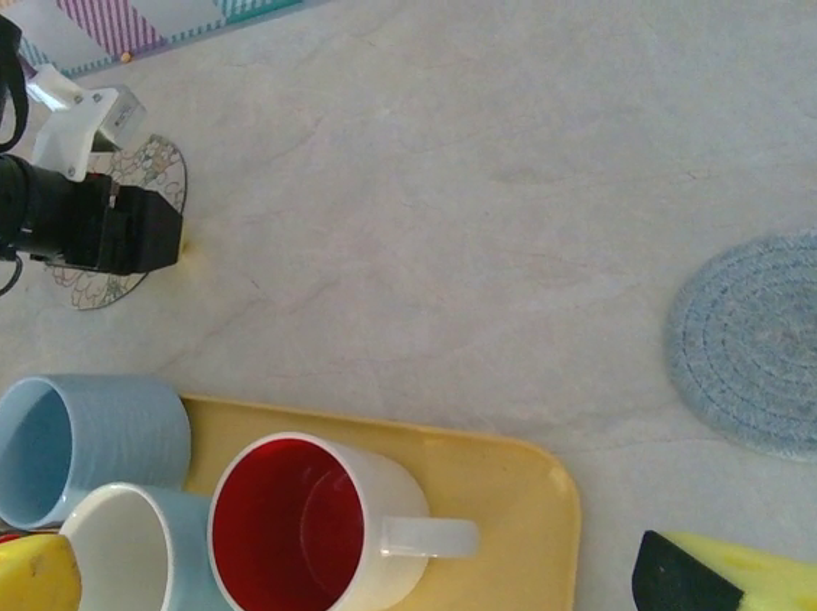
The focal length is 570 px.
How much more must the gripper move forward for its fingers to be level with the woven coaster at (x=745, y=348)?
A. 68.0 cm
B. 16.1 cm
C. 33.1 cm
B
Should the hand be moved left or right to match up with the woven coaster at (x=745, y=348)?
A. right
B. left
A
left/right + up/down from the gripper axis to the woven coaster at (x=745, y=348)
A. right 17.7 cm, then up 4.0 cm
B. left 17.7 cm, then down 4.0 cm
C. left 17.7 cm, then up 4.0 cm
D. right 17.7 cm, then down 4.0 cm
D
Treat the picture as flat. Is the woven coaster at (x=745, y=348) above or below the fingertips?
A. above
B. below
A
